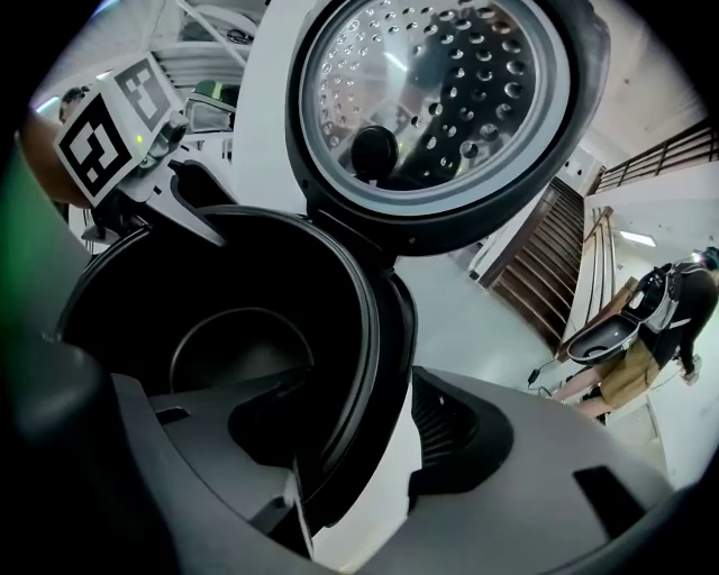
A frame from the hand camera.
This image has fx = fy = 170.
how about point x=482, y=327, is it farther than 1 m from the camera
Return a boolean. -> true
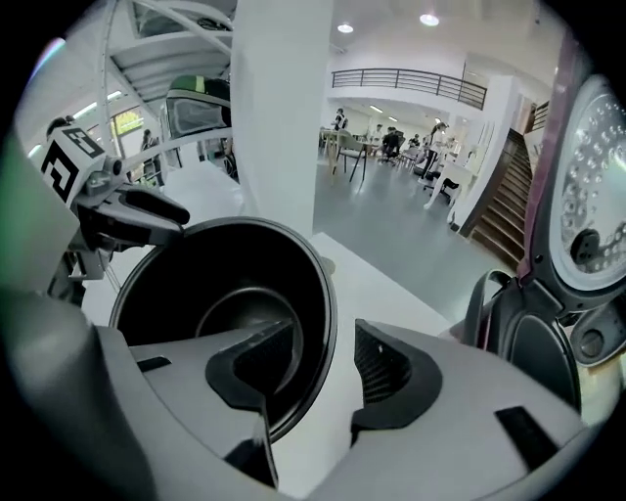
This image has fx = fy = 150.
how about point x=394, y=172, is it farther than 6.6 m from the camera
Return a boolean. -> false
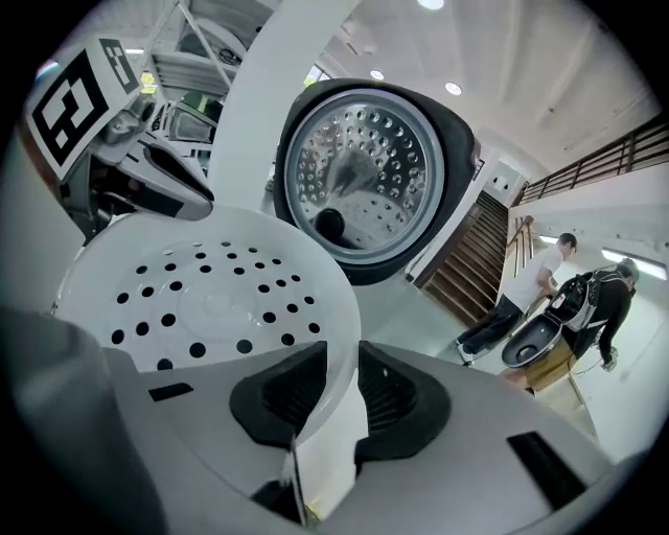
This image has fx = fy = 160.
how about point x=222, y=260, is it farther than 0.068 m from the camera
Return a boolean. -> true
